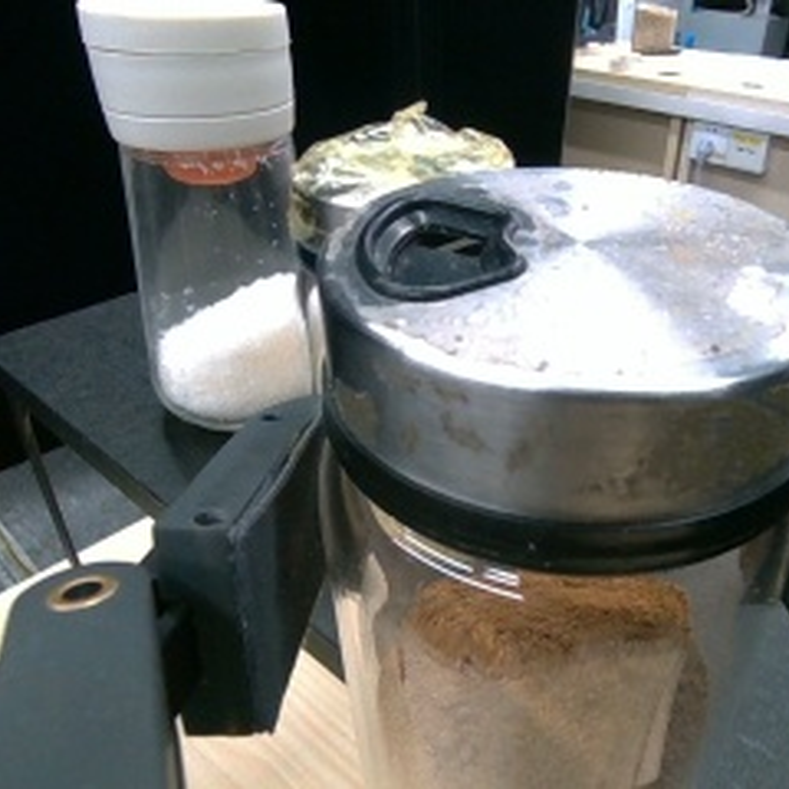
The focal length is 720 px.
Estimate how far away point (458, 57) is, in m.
1.230
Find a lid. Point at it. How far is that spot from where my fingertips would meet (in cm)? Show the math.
Where the fingertips would meet: pixel (538, 450), depth ≈ 11.2 cm
Lid: pixel (189, 57), depth ≈ 19.3 cm
Forward = object depth − fingertip depth = 19.3 − 11.2 = 8.1 cm
Right of the fingertips ≈ -8.9 cm
Down from the fingertips ≈ -10.1 cm
Total distance = √(forward² + right² + down²) = √(8.1² + (-8.9)² + (-10.1)²) = 15.7 cm
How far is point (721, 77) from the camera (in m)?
1.662
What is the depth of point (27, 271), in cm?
110.9
